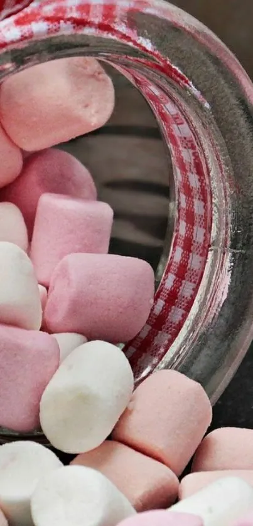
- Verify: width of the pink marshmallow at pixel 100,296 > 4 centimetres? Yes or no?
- No
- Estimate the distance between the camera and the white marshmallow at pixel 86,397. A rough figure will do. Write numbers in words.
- Twenty-three centimetres
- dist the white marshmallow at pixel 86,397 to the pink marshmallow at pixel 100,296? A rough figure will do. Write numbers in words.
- Three centimetres
